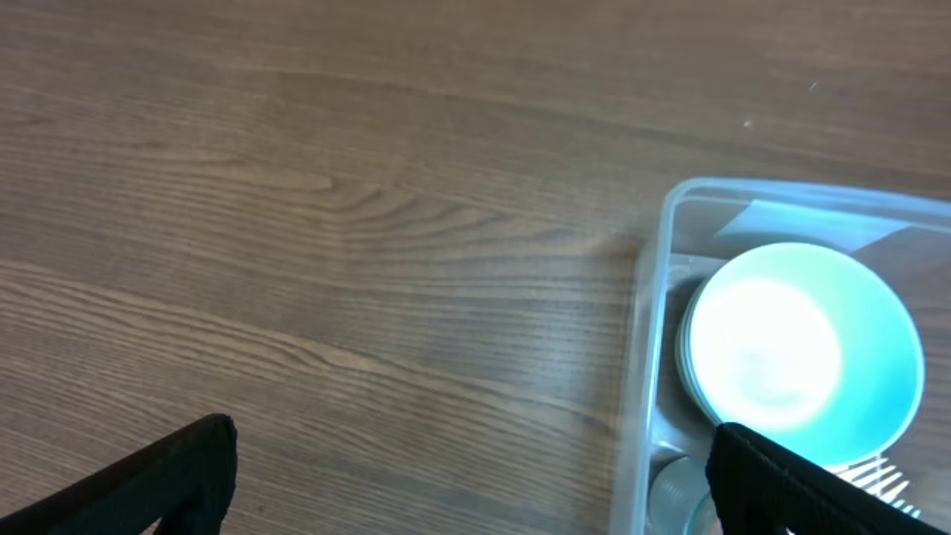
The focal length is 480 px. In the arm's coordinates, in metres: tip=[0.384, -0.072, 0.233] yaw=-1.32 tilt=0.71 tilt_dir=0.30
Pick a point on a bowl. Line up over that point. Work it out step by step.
Bowl: at (800, 358)
Spot straight below the gripper: (489, 407)
Gap right in the picture ≈ 0.192 m
Gap up in the picture ≈ 0.030 m
Picture right, in the arm's axes = (cos(yaw), sin(yaw)) = (cos(-1.32), sin(-1.32)) = (0.248, -0.969)
Picture up, in the arm's axes = (-sin(yaw), cos(yaw)) = (0.969, 0.248)
Move = gap right × picture right + gap up × picture up = 0.192 × (0.248, -0.969) + 0.030 × (0.969, 0.248) = (0.077, -0.179) m
Target = tip + move = (0.384, -0.072) + (0.077, -0.179) = (0.461, -0.251) m
Length of the move = √(0.077² + (-0.179)²) = 0.195 m
Already lined up (within 0.02 m)? 0.195 ≥ 0.02, so no
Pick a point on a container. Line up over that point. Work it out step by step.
Container: at (728, 216)
Spot straight below the gripper: (489, 407)
Gap right in the picture ≈ 0.138 m
Gap up in the picture ≈ 0.108 m
Picture right, in the arm's axes = (cos(yaw), sin(yaw)) = (cos(-1.32), sin(-1.32)) = (0.248, -0.969)
Picture up, in the arm's axes = (-sin(yaw), cos(yaw)) = (0.969, 0.248)
Move = gap right × picture right + gap up × picture up = 0.138 × (0.248, -0.969) + 0.108 × (0.969, 0.248) = (0.139, -0.107) m
Target = tip + move = (0.384, -0.072) + (0.139, -0.107) = (0.523, -0.179) m
Length of the move = √(0.139² + (-0.107)²) = 0.175 m
Already lined up (within 0.02 m)? 0.175 ≥ 0.02, so no
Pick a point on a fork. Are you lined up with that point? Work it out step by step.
Fork: at (872, 477)
Spot straight below the gripper: (489, 407)
Gap right in the picture ≈ 0.243 m
Gap up in the picture ≈ -0.042 m
Picture right, in the arm's axes = (cos(yaw), sin(yaw)) = (cos(-1.32), sin(-1.32)) = (0.248, -0.969)
Picture up, in the arm's axes = (-sin(yaw), cos(yaw)) = (0.969, 0.248)
Move = gap right × picture right + gap up × picture up = 0.243 × (0.248, -0.969) + (-0.042) × (0.969, 0.248) = (0.020, -0.246) m
Target = tip + move = (0.384, -0.072) + (0.020, -0.246) = (0.404, -0.318) m
Length of the move = √(0.020² + (-0.246)²) = 0.247 m
Lined up (within 0.02 m)? 0.247 ≥ 0.02, so no
